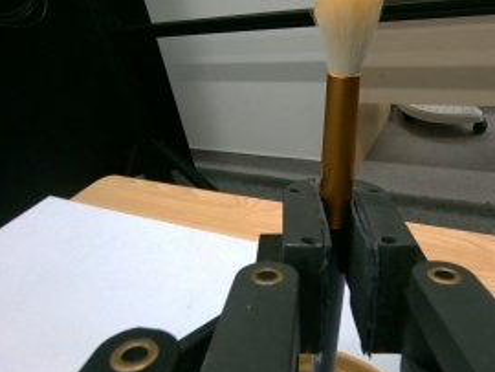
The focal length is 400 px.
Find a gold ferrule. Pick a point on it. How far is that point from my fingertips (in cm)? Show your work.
Where the fingertips would meet: at (327, 211), depth ≈ 11.2 cm
Gold ferrule: at (341, 107), depth ≈ 8.9 cm
Ahead = object depth - fingertip depth = 8.9 - 11.2 = -2.3 cm
Right of the fingertips ≈ 0.1 cm
Down from the fingertips ≈ -2.5 cm
Total distance = sqrt(ahead^2 + right^2 + down^2) = sqrt((-2.3)^2 + 0.1^2 + (-2.5)^2) = 3.4 cm
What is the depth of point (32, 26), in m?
1.210
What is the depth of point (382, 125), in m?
1.922
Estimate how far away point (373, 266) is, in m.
0.078
